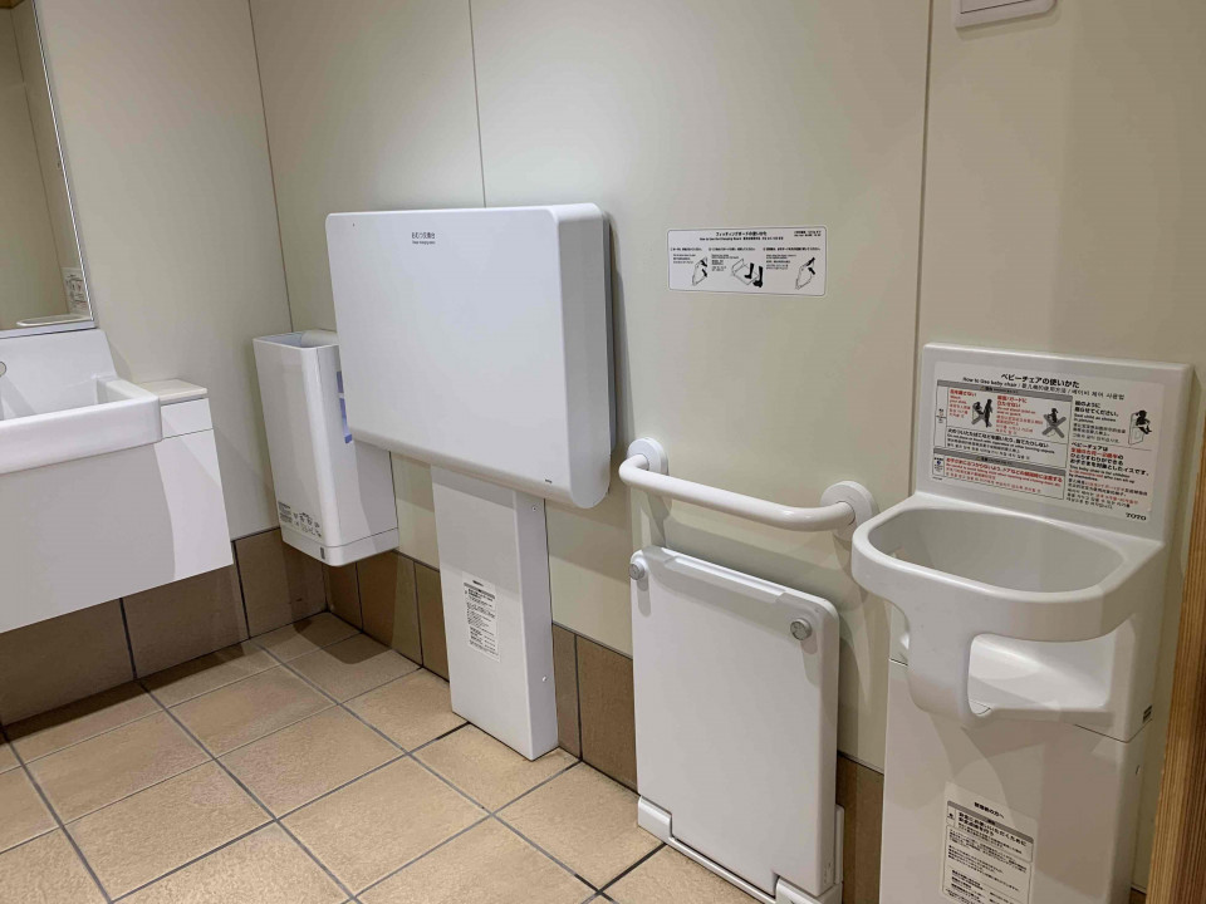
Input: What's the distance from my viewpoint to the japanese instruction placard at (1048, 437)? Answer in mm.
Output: 1669
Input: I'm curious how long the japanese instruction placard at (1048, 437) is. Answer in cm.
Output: 27.3
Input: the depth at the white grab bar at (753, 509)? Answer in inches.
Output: 74.2
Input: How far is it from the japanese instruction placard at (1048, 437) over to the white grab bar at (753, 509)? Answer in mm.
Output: 409
